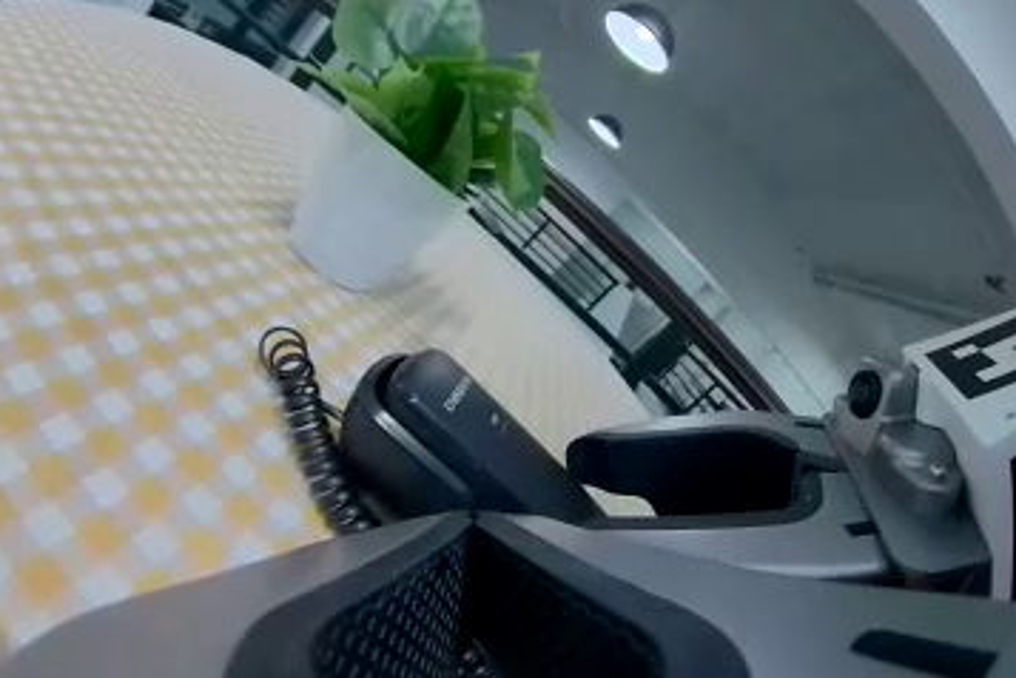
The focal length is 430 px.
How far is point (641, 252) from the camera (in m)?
1.098
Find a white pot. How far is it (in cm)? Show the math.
Pixel: (368, 212)
Opposite edges: (310, 172), (414, 256)
Apparent size = √((414 - 310)² + (256 - 172)²) = 134 px
True size ≈ 8.6 cm
Distance from the camera = focal length × true size / apparent size = 430 × 8.6 / 134 = 27.6 cm
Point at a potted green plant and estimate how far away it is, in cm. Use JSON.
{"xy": [436, 115], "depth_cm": 22.6}
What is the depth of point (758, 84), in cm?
309.6
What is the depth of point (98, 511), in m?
0.087
